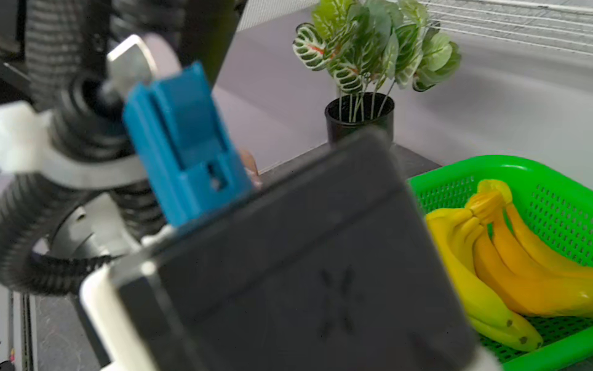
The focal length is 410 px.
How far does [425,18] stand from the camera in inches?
19.95

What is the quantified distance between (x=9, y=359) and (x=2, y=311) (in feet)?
0.360

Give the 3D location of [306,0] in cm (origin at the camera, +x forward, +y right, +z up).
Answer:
(62.4, 1.1, 24.7)

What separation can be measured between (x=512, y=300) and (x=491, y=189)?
5.41 inches

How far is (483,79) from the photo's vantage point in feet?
2.136

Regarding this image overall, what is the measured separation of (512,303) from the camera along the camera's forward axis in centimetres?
44.5

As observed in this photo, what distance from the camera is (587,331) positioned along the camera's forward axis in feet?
1.186

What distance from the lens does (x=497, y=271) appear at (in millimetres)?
484

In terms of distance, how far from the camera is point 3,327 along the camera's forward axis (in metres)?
0.575

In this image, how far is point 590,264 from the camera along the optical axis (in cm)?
48.6

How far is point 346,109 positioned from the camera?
0.594 metres

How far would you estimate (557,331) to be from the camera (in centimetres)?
42.7

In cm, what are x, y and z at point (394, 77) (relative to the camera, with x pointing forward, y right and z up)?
(53.8, 11.8, 12.3)

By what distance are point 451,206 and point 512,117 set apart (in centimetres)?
15.7

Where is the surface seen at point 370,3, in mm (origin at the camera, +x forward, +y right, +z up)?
(528, 86, 203)
